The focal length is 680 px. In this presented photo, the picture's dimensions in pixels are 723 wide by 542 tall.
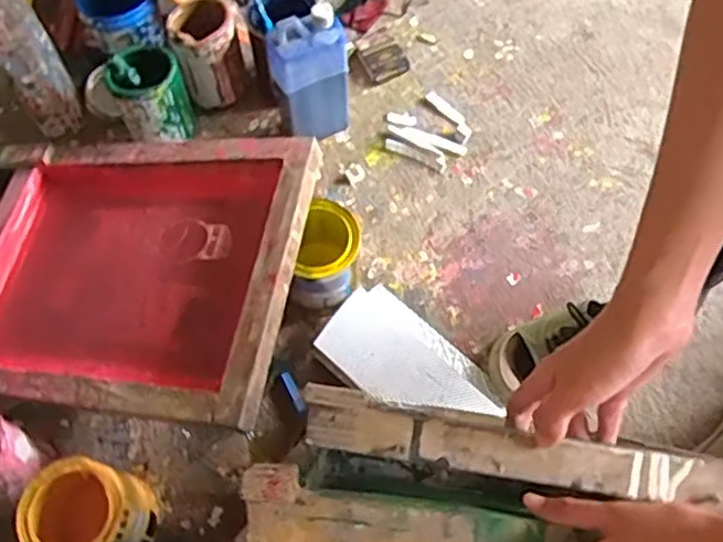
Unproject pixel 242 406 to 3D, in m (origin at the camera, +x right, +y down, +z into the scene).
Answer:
(-0.126, 0.143, 0.704)

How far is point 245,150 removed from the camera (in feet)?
2.81

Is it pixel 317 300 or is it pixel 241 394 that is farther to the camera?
pixel 317 300

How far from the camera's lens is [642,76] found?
109.4 cm

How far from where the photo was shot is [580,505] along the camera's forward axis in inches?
15.82

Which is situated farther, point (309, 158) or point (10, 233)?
point (10, 233)

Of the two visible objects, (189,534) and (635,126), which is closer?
(189,534)

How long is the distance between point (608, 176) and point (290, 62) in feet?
1.61

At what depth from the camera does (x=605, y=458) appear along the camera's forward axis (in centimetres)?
42.0

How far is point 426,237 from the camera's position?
3.180ft

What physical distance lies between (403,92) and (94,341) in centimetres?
60.4

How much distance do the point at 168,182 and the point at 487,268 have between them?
452mm

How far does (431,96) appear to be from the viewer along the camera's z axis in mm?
1071

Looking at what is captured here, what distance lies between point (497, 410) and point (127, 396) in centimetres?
43.2

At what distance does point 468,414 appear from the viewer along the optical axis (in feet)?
2.65

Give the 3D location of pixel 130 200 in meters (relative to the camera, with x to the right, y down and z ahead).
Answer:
(-0.320, -0.098, 0.918)

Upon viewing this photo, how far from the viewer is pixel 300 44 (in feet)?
2.86

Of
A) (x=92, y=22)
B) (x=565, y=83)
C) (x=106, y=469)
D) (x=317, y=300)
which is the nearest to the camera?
(x=106, y=469)

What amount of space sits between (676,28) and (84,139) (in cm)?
97.8

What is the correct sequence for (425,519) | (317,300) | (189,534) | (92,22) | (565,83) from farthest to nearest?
1. (565,83)
2. (92,22)
3. (317,300)
4. (189,534)
5. (425,519)

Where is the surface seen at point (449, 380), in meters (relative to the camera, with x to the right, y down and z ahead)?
(0.110, 0.137, 0.852)

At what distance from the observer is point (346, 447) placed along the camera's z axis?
423mm

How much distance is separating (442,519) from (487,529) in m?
0.03
